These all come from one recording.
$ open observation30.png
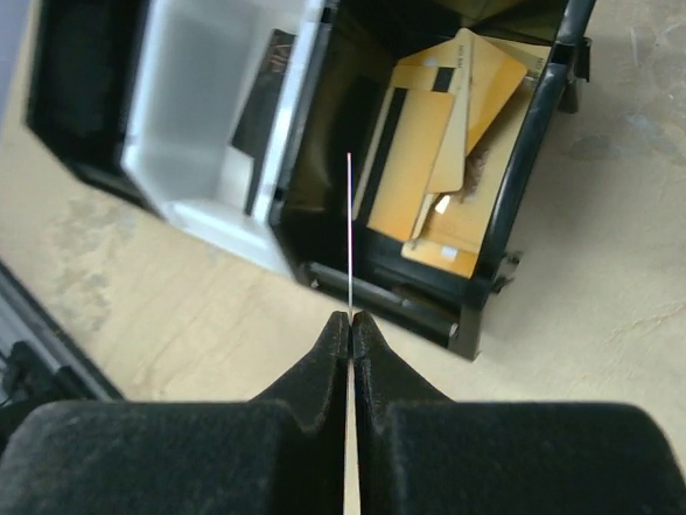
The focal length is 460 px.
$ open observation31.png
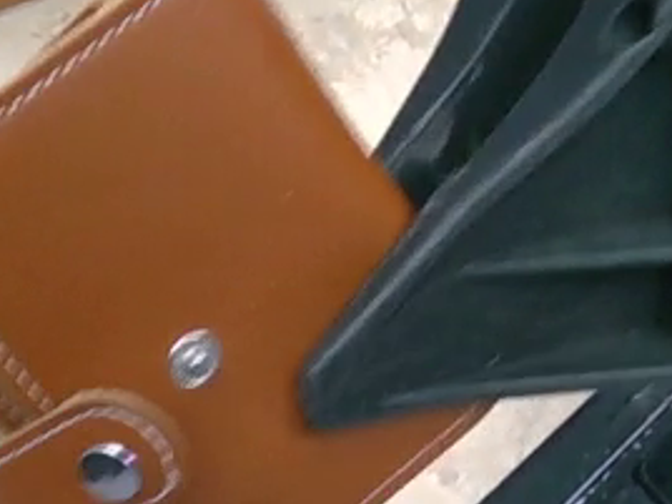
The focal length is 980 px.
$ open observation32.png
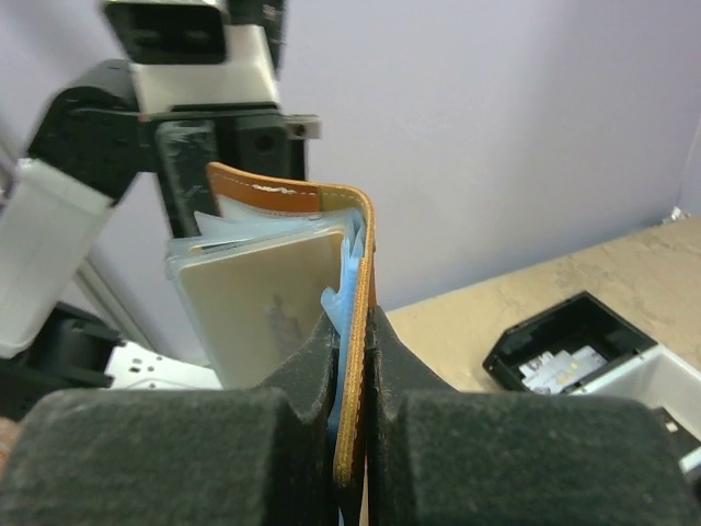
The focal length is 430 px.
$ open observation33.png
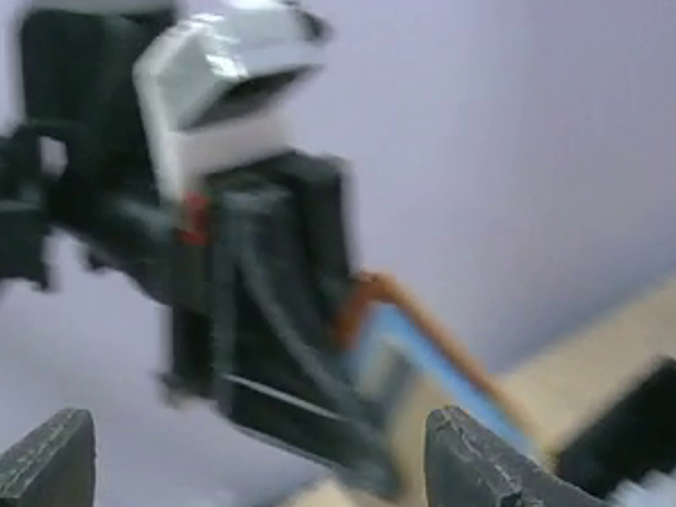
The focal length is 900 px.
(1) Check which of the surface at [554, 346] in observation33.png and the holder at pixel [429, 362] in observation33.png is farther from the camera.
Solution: The surface at [554, 346] in observation33.png.
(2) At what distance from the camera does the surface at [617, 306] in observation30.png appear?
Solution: 9.4 inches.
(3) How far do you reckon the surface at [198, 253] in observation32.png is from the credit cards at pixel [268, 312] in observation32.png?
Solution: 1.2 inches.
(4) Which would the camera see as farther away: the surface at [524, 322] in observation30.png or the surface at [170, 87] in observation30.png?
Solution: The surface at [170, 87] in observation30.png.
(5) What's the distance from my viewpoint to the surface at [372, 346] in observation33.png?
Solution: 12.0 inches.
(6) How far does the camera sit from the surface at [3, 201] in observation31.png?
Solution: 5.2 inches.
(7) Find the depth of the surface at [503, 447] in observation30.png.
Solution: 1.3 inches.
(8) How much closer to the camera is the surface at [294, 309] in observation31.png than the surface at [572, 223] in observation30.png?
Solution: 3.4 inches.
